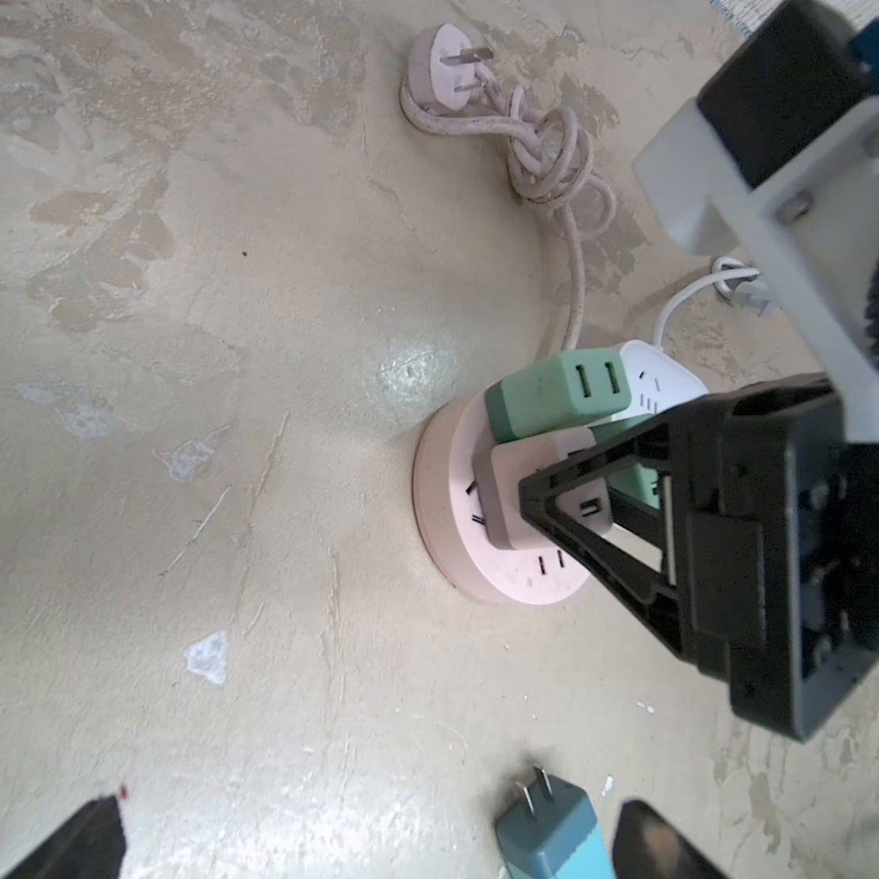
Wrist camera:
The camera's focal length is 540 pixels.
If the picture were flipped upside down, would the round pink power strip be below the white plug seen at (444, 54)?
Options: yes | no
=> no
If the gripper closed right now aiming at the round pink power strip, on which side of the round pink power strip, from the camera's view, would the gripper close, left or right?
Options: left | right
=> left
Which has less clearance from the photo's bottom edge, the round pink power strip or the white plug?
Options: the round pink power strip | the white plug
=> the round pink power strip
